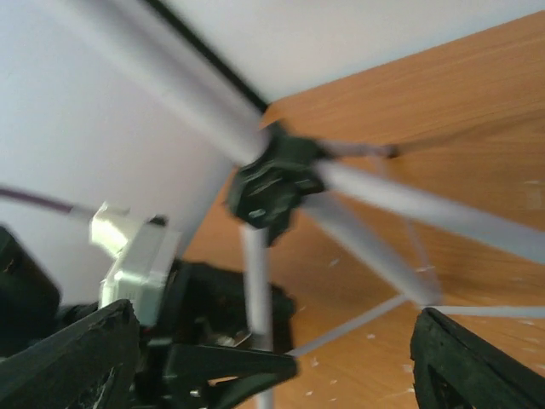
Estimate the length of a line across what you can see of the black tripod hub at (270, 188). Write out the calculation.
Real size ≈ 5.6 cm
Edges: (243, 222), (312, 139)
Size in pixels = √((312 - 243)² + (222 - 139)²) = 108 px
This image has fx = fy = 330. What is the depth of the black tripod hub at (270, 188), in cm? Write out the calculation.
Depth = focal length · real size / size in pixels = 330 · 5.6 / 108 = 17.1 cm
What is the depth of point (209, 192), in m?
0.88
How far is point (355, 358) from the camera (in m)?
0.34
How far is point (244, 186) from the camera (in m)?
0.17
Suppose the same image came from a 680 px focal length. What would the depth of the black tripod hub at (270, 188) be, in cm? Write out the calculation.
Depth = focal length · real size / size in pixels = 680 · 5.6 / 108 = 35.3 cm
